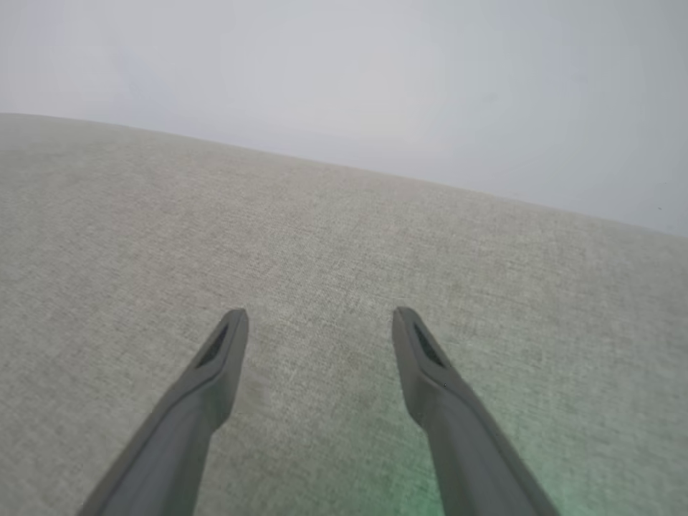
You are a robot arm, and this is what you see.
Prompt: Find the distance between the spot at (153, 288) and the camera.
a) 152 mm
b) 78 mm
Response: a)

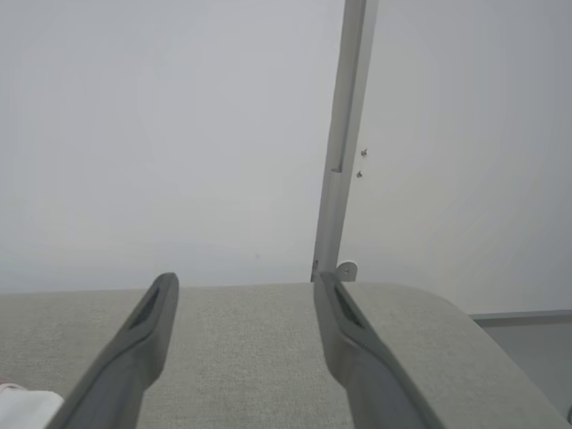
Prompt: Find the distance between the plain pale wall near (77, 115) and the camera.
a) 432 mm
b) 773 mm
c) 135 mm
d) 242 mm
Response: a)

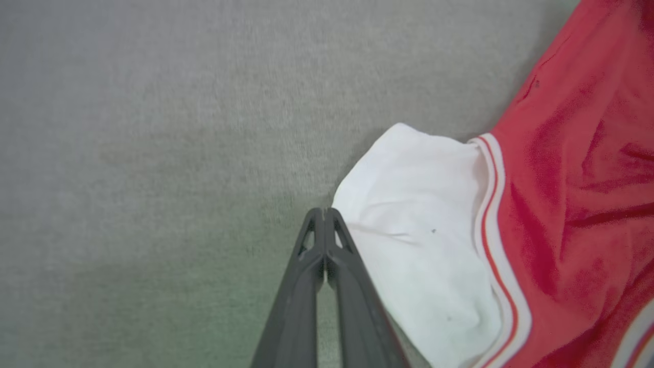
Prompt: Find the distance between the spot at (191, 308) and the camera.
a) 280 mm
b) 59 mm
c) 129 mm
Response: c)

